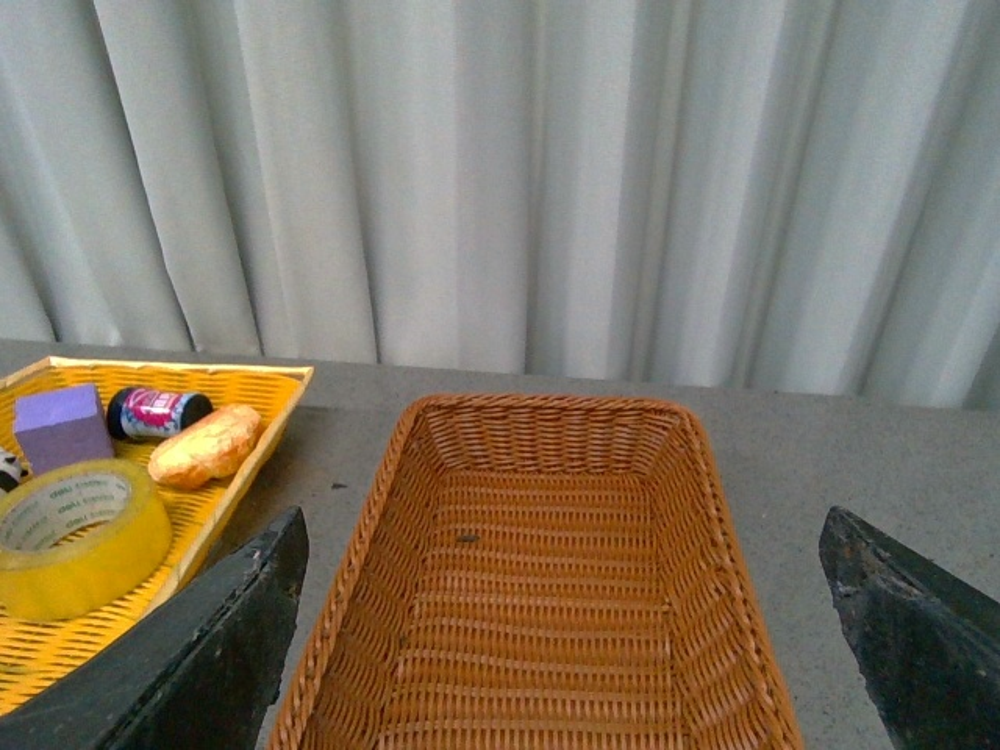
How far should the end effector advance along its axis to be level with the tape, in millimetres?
Still 220 mm.
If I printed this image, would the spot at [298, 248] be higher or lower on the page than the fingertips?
In the image, the spot at [298, 248] appears higher than the fingertips.
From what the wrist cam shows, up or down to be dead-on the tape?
The answer is down.
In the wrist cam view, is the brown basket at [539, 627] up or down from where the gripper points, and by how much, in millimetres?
265 mm down in the wrist view.
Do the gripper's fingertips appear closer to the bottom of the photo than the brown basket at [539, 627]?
No.
